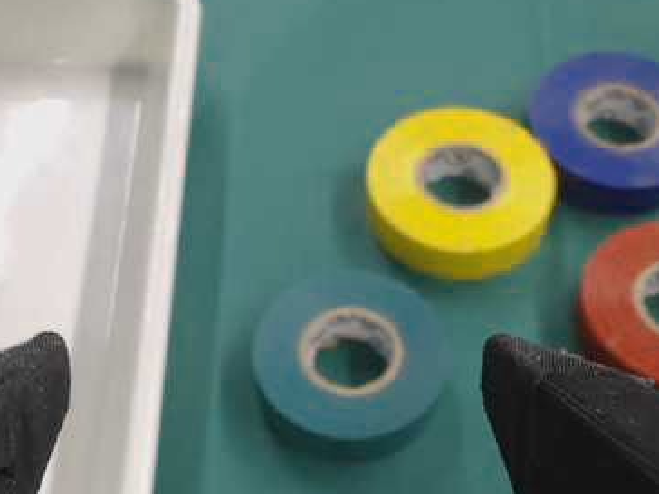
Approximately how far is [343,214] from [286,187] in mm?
28

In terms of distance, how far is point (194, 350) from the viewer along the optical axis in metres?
0.441

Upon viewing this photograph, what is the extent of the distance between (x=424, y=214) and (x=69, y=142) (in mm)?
160

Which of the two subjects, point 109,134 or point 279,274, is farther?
point 109,134

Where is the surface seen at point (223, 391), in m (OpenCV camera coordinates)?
(-0.039, 0.054, 0.431)

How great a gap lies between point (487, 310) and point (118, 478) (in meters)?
0.164

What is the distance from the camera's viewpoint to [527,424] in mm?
146

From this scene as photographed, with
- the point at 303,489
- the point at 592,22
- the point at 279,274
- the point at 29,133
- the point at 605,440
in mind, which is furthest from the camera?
the point at 592,22

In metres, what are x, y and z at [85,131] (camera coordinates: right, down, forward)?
(-0.106, -0.051, 0.506)

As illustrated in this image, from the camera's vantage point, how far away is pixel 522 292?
18.20 inches

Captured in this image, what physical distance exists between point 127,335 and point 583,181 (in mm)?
193

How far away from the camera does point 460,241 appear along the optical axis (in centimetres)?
45.2

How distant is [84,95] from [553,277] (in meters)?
0.221

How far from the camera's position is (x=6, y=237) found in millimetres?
469

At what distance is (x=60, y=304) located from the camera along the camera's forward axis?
1.474ft

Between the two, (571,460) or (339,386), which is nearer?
(571,460)

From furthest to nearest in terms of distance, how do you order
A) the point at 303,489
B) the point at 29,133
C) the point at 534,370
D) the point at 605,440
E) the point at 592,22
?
1. the point at 592,22
2. the point at 29,133
3. the point at 303,489
4. the point at 534,370
5. the point at 605,440

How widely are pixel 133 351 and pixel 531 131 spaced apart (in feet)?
0.691

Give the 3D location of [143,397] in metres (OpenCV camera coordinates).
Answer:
(-0.061, 0.050, 0.379)

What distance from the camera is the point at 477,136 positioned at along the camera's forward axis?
48.4 cm

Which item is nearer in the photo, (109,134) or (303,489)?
(303,489)

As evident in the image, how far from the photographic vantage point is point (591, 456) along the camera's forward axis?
125mm

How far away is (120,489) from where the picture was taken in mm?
363
